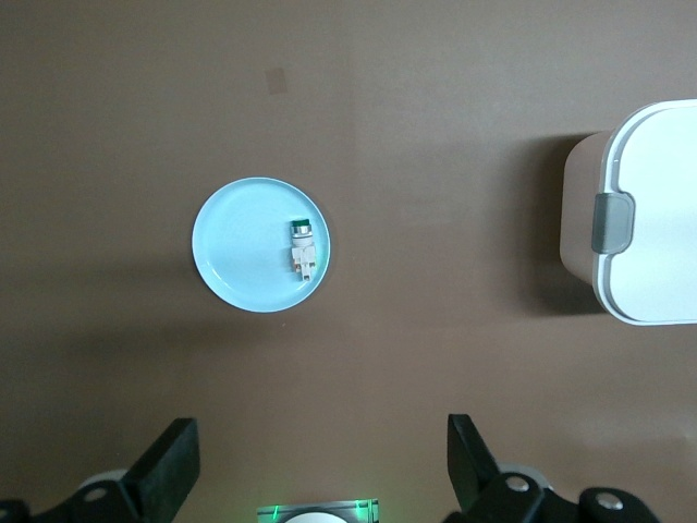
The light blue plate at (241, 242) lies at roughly 58.0 centimeters from the camera.
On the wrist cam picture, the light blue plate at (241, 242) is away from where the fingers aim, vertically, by 5.8 centimeters up.
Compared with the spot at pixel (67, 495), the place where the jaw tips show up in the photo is higher.
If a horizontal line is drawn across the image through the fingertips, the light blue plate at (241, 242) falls above it.
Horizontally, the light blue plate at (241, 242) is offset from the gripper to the left.
